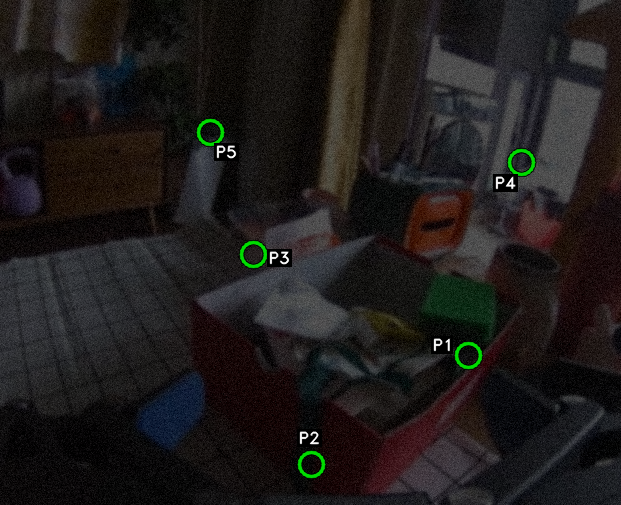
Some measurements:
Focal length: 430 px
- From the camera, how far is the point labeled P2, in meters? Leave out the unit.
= 0.29
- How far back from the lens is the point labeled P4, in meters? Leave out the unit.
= 2.74
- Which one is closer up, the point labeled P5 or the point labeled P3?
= point labeled P3
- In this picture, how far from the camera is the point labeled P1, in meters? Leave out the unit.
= 0.35
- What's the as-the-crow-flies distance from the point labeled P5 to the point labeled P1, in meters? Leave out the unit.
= 1.57
